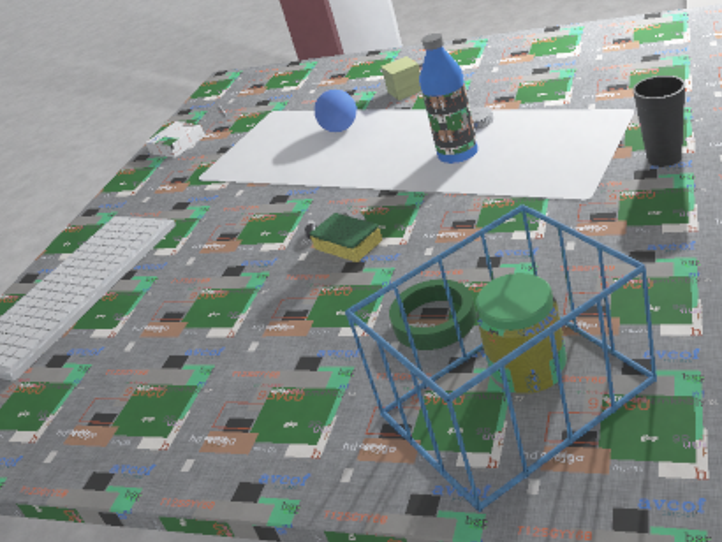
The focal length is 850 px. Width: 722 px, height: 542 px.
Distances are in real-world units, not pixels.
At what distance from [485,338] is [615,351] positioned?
0.14 meters

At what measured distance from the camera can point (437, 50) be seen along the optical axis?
121.3 centimetres

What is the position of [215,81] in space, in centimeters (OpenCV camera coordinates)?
(-32.1, -41.9, 186.8)

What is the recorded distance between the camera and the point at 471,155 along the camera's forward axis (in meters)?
1.30

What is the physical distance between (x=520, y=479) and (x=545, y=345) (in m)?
0.13

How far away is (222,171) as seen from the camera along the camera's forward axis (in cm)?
148.6

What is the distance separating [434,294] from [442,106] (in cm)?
34.3

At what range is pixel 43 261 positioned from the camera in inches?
54.84

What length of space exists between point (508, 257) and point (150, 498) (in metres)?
0.51

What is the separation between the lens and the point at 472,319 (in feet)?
3.23

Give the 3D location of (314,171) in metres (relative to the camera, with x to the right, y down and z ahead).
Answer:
(-0.077, -0.164, 1.397)

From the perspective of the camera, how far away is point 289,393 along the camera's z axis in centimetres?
97.8

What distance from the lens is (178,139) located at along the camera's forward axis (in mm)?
1588

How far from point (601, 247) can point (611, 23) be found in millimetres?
917

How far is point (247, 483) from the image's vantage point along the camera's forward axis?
0.88 metres

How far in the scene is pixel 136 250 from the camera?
4.300 feet

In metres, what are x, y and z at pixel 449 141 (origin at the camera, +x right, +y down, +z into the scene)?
(0.135, -0.196, 1.277)

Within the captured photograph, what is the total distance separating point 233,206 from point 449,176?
35.8cm
